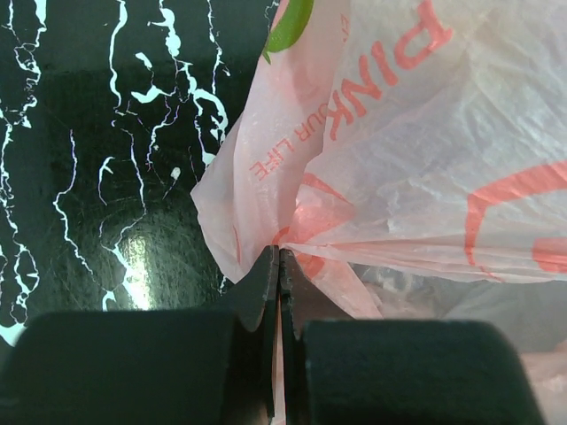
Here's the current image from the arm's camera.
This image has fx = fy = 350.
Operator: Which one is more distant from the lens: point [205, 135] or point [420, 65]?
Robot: point [205, 135]
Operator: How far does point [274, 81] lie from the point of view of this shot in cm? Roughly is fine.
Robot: 17 cm
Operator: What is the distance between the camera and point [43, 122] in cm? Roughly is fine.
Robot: 19 cm
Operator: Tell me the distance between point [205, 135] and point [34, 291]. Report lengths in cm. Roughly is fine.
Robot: 13 cm
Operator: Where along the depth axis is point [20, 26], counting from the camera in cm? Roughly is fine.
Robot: 19 cm
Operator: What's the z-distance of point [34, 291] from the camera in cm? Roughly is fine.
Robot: 19 cm
